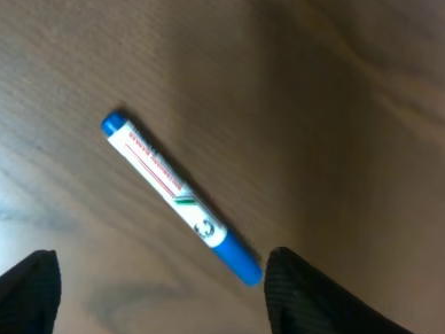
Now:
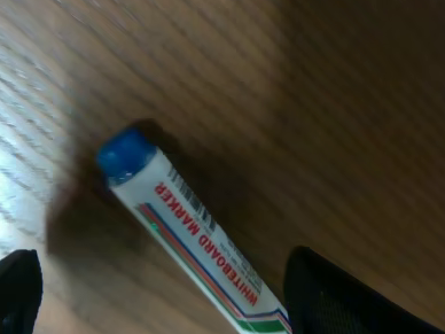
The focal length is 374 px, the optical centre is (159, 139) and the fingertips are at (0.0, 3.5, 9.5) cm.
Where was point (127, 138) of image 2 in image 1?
[112, 116]
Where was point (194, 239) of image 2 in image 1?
[147, 158]
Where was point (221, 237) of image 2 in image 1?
[160, 157]
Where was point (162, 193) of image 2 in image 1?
[131, 137]
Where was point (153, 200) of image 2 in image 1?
[127, 140]
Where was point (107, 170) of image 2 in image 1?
[104, 130]
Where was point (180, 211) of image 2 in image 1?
[140, 145]
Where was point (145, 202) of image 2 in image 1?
[124, 143]
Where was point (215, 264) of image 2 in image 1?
[158, 170]
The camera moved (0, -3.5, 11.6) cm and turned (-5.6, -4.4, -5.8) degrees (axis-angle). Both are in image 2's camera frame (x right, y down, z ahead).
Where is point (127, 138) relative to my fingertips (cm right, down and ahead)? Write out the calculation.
Match in image 1: (112, 116)
Lens distortion: small
Without the rotation = (112, 116) rotated by (5.6, 4.4, 5.8) degrees = (145, 76)
Shift in y = 76 - 138 = -62 px
Pixels from centre = 76 - 139 = -63 px
Depth = (focal length * move down - pixels from centre * move ahead) / shift = (374 * (-3.5) - (-63) * 11.6) / (-62) = (-1309 - (-730.8)) / (-62) = -578.2 / (-62) = 9.3 cm
Right of the camera = (x - centre x) * depth / focal length = (127 - 159) * 9.3 / 374 = -0.8 cm
Down from the camera = (y - centre y) * depth / focal length = (138 - 139) * 9.3 / 374 = 0.0 cm
From the fingertips = (right, down, depth) - fingertips = (-0.8, 0.0, 9.3) - (0.0, 3.5, 9.5) = (-0.8, -3.5, -0.2) cm
Between the fingers? no
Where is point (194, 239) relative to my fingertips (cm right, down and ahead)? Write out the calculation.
Match in image 1: (147, 158)
Lens distortion: small
Without the rotation = (147, 158) rotated by (5.6, 4.4, 5.8) degrees = (176, 122)
Shift in y = 122 - 239 = -117 px
Pixels from centre = 122 - 139 = -17 px
Depth = (focal length * move down - pixels from centre * move ahead) / shift = (374 * (-3.5) - (-17) * 11.6) / (-117) = (-1309 - (-197.2)) / (-117) = -1111.8 / (-117) = 9.5 cm
Right of the camera = (x - centre x) * depth / focal length = (194 - 159) * 9.5 / 374 = 0.9 cm
Down from the camera = (y - centre y) * depth / focal length = (239 - 139) * 9.5 / 374 = 2.5 cm
From the fingertips = (right, down, depth) - fingertips = (0.9, 2.5, 9.5) - (0.0, 3.5, 9.5) = (0.9, -1.0, 0.0) cm
Between the fingers? yes
